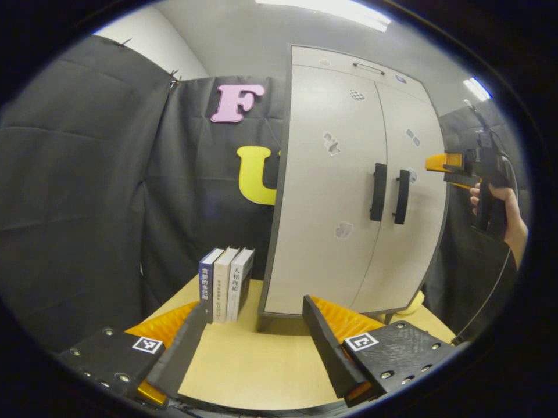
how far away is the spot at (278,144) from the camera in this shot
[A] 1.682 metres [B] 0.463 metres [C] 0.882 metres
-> C
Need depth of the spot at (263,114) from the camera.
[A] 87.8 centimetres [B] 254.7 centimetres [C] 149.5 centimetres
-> A
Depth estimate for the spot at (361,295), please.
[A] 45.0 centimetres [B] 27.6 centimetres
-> A
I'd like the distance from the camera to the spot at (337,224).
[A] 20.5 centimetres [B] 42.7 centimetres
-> B
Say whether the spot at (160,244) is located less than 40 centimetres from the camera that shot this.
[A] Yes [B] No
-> B
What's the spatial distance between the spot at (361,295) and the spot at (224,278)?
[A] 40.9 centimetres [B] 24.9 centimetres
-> A
